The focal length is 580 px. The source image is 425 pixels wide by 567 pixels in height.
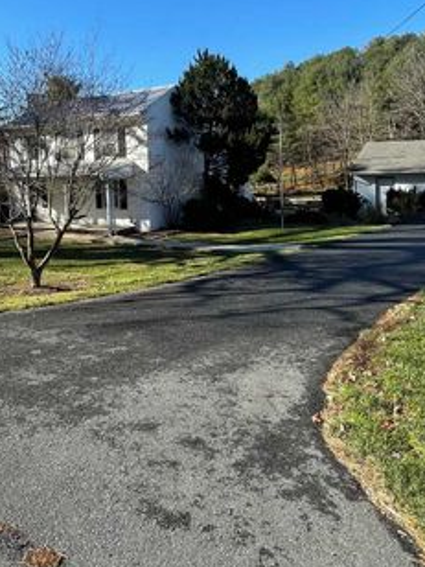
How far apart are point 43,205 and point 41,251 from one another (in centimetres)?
450

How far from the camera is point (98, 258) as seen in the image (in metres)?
15.3

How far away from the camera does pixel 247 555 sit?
2815mm

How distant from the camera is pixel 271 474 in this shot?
11.7 ft

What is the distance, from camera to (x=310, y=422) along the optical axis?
14.2ft

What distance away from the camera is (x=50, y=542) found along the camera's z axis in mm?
2840

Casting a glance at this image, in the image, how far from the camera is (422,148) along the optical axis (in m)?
35.4

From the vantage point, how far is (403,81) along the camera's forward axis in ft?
163

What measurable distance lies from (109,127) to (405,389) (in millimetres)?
10708

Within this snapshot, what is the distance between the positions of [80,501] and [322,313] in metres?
5.03

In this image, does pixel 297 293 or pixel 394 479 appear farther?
pixel 297 293

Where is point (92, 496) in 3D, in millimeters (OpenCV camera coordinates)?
(-648, 1105, 3248)

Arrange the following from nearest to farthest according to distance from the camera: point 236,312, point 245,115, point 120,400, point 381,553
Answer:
point 381,553 → point 120,400 → point 236,312 → point 245,115

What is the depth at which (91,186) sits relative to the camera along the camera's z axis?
1114 centimetres

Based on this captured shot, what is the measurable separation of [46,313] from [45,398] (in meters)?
3.26

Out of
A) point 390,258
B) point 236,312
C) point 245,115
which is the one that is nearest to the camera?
point 236,312

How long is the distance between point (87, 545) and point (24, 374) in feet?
8.74

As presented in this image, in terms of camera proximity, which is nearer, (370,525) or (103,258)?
(370,525)

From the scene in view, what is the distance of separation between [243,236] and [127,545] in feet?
64.6

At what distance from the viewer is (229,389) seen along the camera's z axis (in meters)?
4.95

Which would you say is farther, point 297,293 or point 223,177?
point 223,177

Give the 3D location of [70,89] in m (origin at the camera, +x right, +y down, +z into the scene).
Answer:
(-3.43, -4.70, 13.22)

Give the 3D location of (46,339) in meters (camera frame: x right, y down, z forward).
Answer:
(-1.82, 0.59, 6.37)
